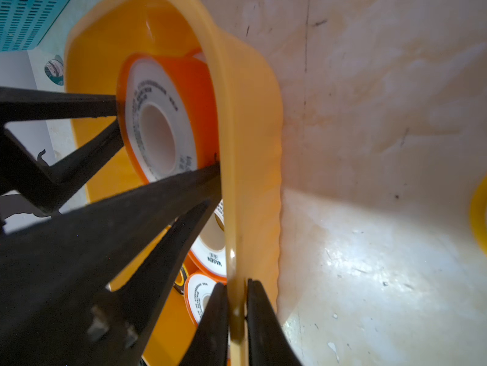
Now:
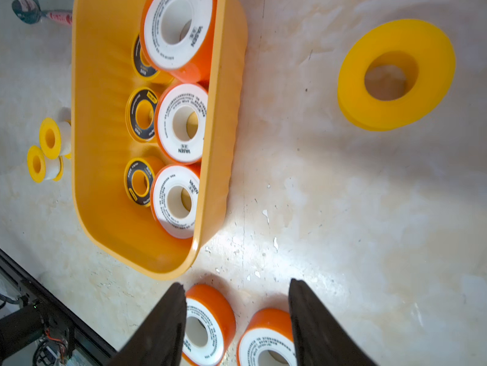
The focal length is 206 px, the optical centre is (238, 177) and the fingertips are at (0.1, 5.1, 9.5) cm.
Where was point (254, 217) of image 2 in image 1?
[316, 344]
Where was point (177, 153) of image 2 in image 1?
[207, 261]
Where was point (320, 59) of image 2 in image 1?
[427, 146]
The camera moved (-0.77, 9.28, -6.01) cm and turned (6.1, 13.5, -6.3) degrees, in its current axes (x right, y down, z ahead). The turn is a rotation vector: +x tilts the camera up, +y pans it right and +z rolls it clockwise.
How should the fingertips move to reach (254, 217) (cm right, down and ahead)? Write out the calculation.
Same point in image 1: (316, 344)
Lens distortion: small
Without the rotation = (316, 344) rotated by (-6.1, -13.5, 6.3) degrees = (249, 379)
Parallax in y = 379 - 217 = 162 px
Pixels from centre = 379 - 177 = 202 px
Depth = (focal length · move down - pixels from centre · move ahead) / parallax = (206 · 9.28 - 202 · (-6.01)) / 162 = (1911.68 - (-1214.02)) / 162 = 3125.7 / 162 = 19.3 cm
Right of the camera ≈ 1.5 cm
Down from the camera ≈ 3.5 cm
Offset = (right, down, depth) - fingertips = (1.5, 3.5, 19.3) - (0.1, 5.1, 9.5) = (1.4, -1.6, 9.8) cm
Would closing now pinch that exact spot? no
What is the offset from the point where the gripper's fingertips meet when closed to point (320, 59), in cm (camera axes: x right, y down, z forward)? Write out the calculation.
Same point in image 1: (427, 146)
Lens distortion: small
Without the rotation = (427, 146) rotated by (-6.1, -13.5, 6.3) degrees = (352, 186)
Parallax in y = 186 - 59 = 127 px
Pixels from centre = 186 - 177 = 9 px
Depth = (focal length · move down - pixels from centre · move ahead) / parallax = (206 · 9.28 - 9 · (-6.01)) / 127 = (1911.68 - (-54.09)) / 127 = 1965.77 / 127 = 15.5 cm
Right of the camera ≈ 6.2 cm
Down from the camera ≈ -8.4 cm
Offset = (right, down, depth) - fingertips = (6.2, -8.4, 15.5) - (0.1, 5.1, 9.5) = (6.1, -13.5, 6.0) cm
Would closing now pinch that exact spot? no
